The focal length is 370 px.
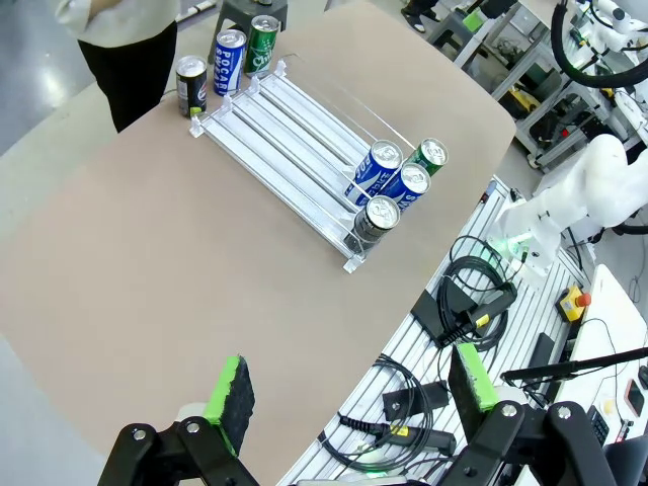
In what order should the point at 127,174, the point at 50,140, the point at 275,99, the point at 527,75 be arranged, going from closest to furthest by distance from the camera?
1. the point at 127,174
2. the point at 275,99
3. the point at 50,140
4. the point at 527,75

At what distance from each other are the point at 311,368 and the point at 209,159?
38.7 centimetres

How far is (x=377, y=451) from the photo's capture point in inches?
25.44

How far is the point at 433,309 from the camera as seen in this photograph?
31.01 inches

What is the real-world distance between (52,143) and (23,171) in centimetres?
19.8

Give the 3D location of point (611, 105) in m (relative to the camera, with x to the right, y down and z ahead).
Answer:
(1.733, -0.853, 1.602)

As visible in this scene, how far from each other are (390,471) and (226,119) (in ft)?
2.428

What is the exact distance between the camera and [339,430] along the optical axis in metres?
0.650

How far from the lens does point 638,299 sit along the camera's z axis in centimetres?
223.6

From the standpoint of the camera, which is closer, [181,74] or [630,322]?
[181,74]

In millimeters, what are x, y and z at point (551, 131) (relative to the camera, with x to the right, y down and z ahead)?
(1573, -802, 2109)

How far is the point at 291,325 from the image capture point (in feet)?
1.823

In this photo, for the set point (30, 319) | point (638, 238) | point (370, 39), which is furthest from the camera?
point (638, 238)

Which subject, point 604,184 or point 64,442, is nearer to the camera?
point 604,184

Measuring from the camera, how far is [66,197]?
0.508 metres

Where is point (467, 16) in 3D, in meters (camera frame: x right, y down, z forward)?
(0.933, -1.498, 1.927)

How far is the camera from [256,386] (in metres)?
0.511

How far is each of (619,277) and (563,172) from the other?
1.106 m

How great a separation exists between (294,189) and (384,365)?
384mm

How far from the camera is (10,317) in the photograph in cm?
42.2

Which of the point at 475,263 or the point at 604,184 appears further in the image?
the point at 475,263

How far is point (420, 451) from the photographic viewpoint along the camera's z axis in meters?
0.646

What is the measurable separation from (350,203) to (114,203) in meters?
0.405
